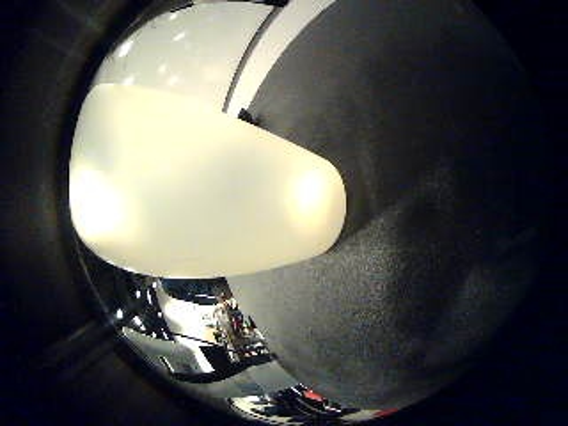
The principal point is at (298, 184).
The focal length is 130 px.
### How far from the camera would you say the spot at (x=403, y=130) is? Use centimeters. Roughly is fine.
6 cm

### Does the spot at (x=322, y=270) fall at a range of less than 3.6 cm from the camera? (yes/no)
No

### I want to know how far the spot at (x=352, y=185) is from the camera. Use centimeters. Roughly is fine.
8 cm

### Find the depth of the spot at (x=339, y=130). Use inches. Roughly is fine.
4 in

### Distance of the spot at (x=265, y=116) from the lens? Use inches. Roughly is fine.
12 in

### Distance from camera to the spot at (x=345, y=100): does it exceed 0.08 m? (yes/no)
Yes

